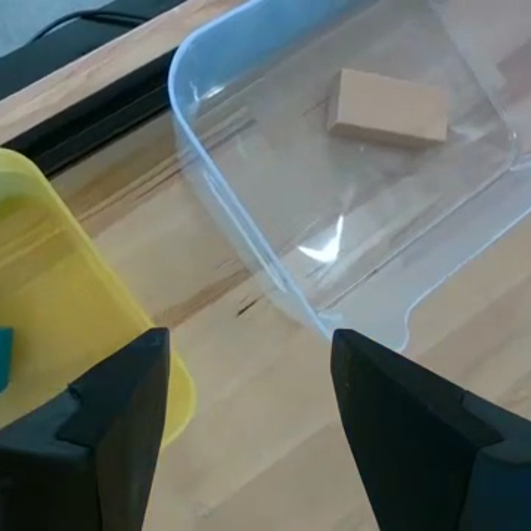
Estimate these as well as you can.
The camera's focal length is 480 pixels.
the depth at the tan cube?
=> It's roughly 242mm from the lens.
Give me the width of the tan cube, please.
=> It measures about 32mm.
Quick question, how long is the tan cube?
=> Approximately 62mm.
